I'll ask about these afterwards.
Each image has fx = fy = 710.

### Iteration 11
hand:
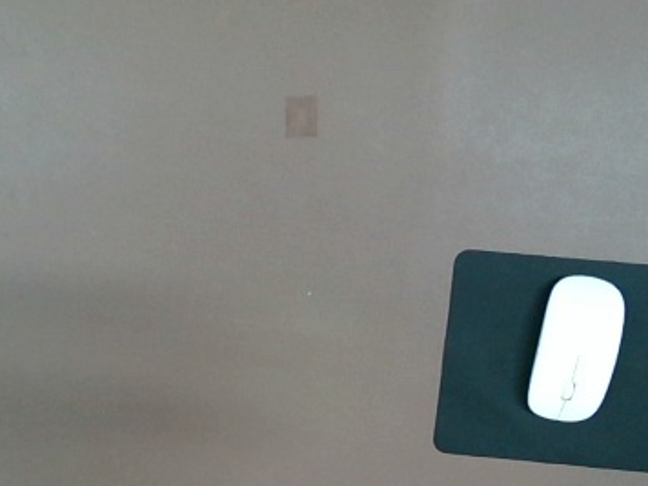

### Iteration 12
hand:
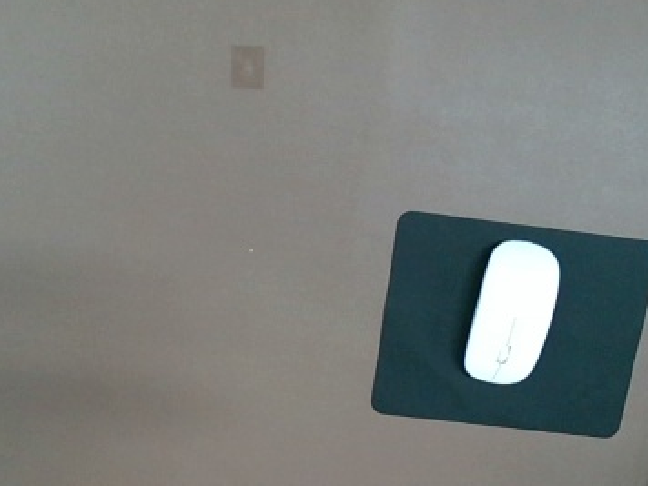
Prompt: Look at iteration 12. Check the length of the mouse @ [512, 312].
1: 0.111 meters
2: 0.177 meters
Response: 1

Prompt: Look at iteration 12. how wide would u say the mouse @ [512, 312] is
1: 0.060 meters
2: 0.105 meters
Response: 1

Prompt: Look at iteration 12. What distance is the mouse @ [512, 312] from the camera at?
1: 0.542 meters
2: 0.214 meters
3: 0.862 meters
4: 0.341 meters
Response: 1

